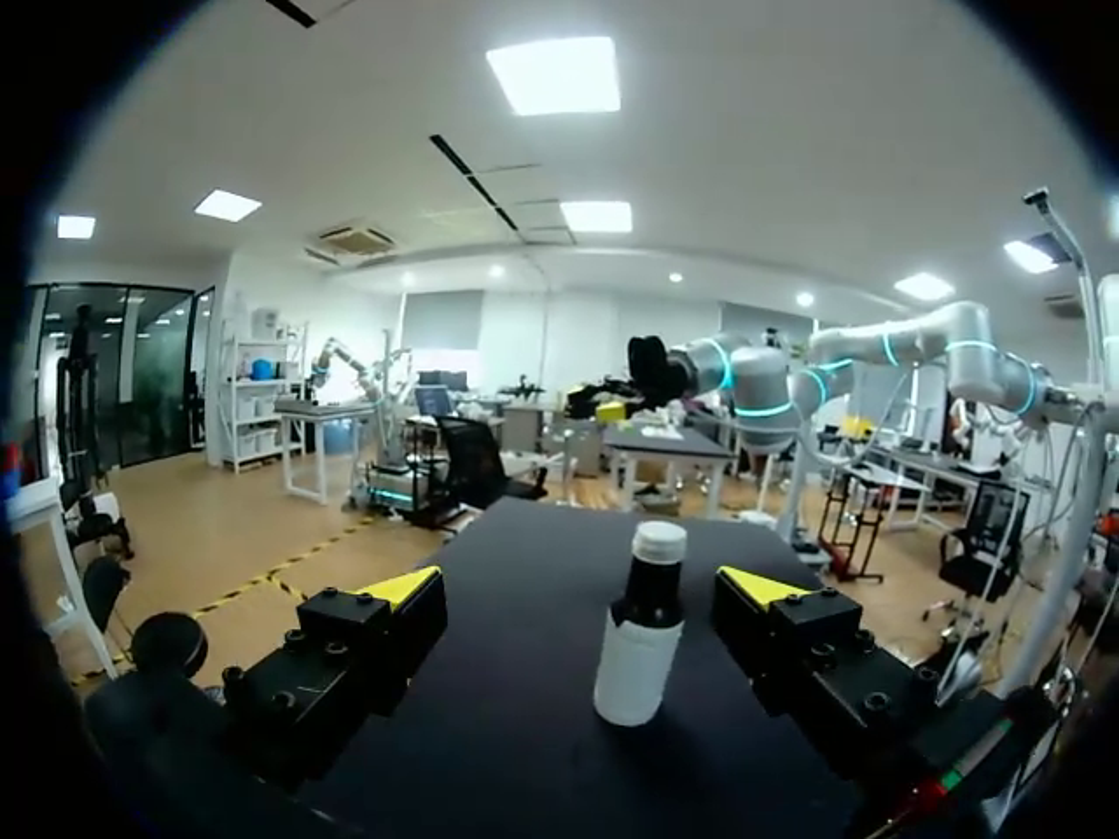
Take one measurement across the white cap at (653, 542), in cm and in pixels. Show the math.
Actual size ≈ 3.8 cm
Edge pixels: (633, 542), (686, 542)
Apparent size = 686 − 633 = 53 px
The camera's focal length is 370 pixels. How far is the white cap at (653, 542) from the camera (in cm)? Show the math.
Distance = focal length × actual size / apparent size = 370 × 3.8 / 53 = 26.5 cm
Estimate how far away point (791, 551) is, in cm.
67.5
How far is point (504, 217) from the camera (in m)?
2.78
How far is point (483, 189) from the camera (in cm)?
226.4
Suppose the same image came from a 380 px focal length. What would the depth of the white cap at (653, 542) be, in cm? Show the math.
Distance = focal length × actual size / apparent size = 380 × 3.8 / 53 = 27.2 cm
